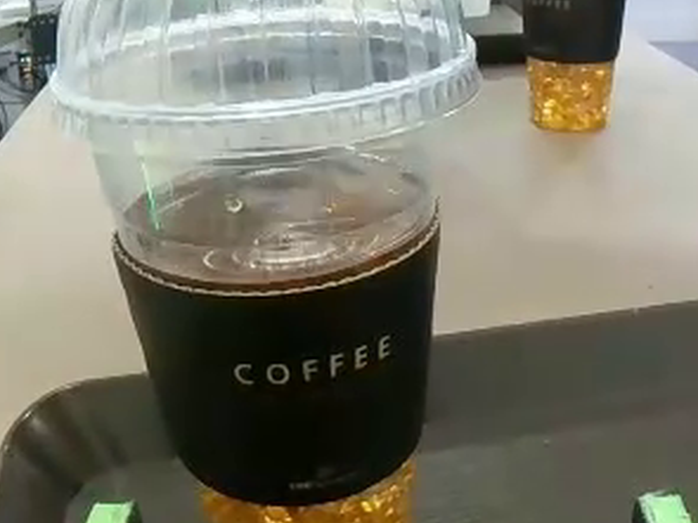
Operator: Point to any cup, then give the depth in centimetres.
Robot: <273, 299>, 16.6 centimeters
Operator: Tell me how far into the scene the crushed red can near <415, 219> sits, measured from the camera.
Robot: crushed red can not found
